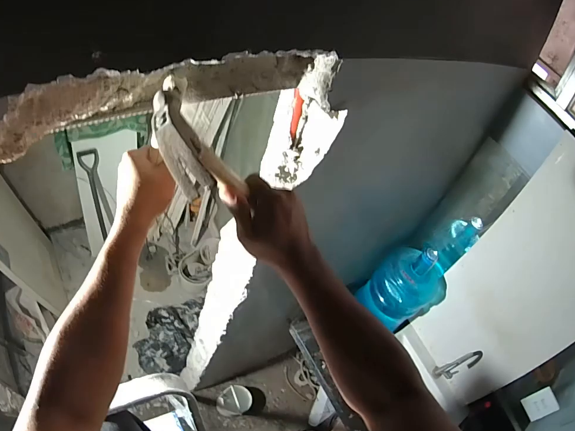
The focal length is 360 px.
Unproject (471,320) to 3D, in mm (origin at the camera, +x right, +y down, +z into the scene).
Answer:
(831, 468, 1411)

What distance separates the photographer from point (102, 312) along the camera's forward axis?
1.101ft

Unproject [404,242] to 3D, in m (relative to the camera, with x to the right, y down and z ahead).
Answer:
(0.512, 0.123, 1.516)

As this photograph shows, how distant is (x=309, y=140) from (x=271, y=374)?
2.222 metres

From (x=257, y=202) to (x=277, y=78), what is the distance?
0.227m

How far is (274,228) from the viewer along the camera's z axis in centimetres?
41.3

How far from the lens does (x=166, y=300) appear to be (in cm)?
258.6

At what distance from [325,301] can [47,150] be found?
7.365 feet

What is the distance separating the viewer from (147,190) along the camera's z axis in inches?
15.66

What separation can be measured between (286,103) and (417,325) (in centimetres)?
138.3

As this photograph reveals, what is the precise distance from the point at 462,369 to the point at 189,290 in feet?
6.566

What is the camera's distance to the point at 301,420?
2.268m

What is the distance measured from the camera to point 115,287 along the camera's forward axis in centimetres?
35.3

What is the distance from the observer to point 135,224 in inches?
15.11

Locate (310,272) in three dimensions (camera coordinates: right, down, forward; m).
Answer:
(0.028, 0.067, 0.429)

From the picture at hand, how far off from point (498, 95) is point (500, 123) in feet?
0.530

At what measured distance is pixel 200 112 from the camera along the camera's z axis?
2.230 metres

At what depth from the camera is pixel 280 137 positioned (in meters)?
0.704
